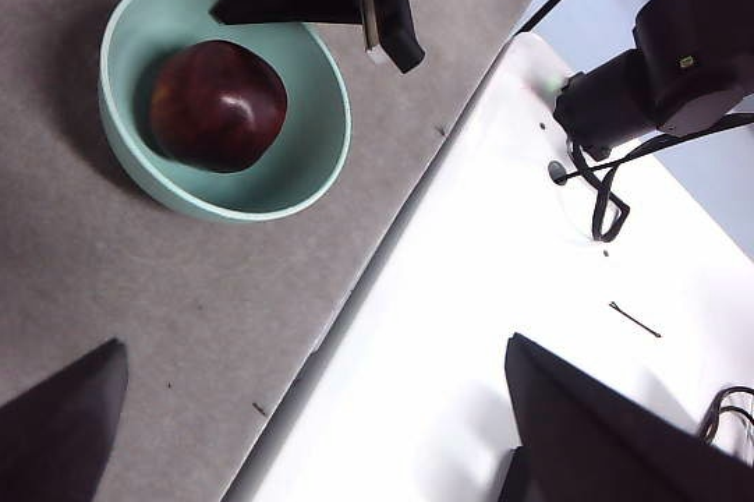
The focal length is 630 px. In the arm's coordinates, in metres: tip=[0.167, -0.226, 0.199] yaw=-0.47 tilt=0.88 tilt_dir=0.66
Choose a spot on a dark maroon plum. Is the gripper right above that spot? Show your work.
Dark maroon plum: at (219, 96)
Spot straight below the gripper: (127, 426)
Offset right in the picture ≈ 0.010 m
Offset up in the picture ≈ 0.130 m
Picture right, in the arm's axes = (cos(yaw), sin(yaw)) = (cos(-0.47), sin(-0.47)) = (0.892, -0.453)
Picture up, in the arm's axes = (-sin(yaw), cos(yaw)) = (0.453, 0.892)
Move = offset right × picture right + offset up × picture up = 0.010 × (0.892, -0.453) + 0.130 × (0.453, 0.892) = (0.068, 0.111) m
Target = tip + move = (0.167, -0.226) + (0.068, 0.111) = (0.235, -0.115) m
Distance to move = √(0.068² + 0.111²) = 0.130 m
Lined up (within 0.02 m)? 0.130 ≥ 0.02, so no
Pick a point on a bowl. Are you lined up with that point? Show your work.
Bowl: at (163, 18)
Spot straight below the gripper: (127, 426)
Offset right in the picture ≈ -0.012 m, after correcting for the viewing angle (in raw pixels, the point is right of the landing spot)
Offset up in the picture ≈ 0.181 m
Picture right, in the arm's axes = (cos(yaw), sin(yaw)) = (cos(-0.47), sin(-0.47)) = (0.892, -0.453)
Picture up, in the arm's axes = (-sin(yaw), cos(yaw)) = (0.453, 0.892)
Move = offset right × picture right + offset up × picture up = -0.012 × (0.892, -0.453) + 0.181 × (0.453, 0.892) = (0.071, 0.167) m
Target = tip + move = (0.167, -0.226) + (0.071, 0.167) = (0.238, -0.059) m
Distance to move = √(0.071² + 0.167²) = 0.181 m
Lined up (within 0.02 m)? 0.181 ≥ 0.02, so no
